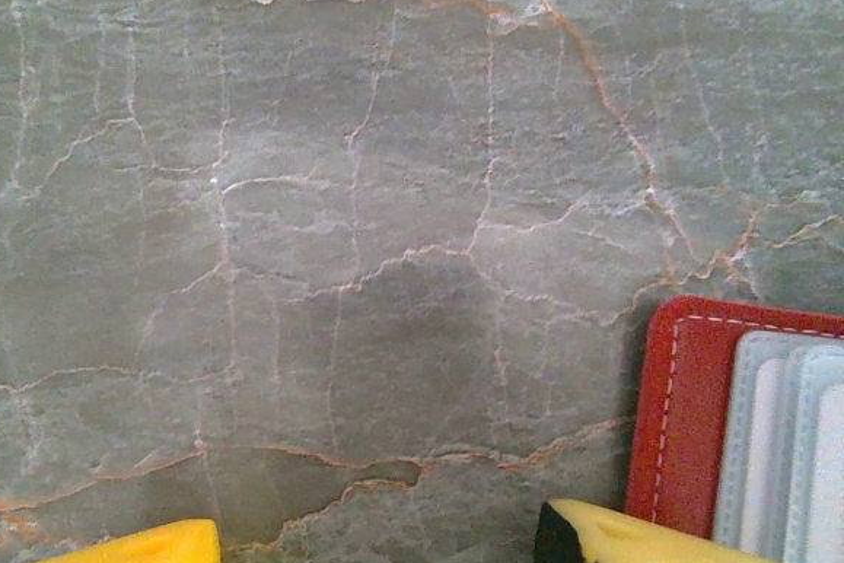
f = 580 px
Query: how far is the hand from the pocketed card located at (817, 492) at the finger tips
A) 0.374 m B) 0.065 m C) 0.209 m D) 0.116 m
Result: B
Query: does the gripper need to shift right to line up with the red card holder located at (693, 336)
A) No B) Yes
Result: B
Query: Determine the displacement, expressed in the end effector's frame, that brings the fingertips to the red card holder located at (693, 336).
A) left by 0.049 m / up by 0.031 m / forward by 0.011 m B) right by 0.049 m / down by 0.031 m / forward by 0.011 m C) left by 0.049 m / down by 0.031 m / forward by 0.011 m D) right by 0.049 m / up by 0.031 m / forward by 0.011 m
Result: D
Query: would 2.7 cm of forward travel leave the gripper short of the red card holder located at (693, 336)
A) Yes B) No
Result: B
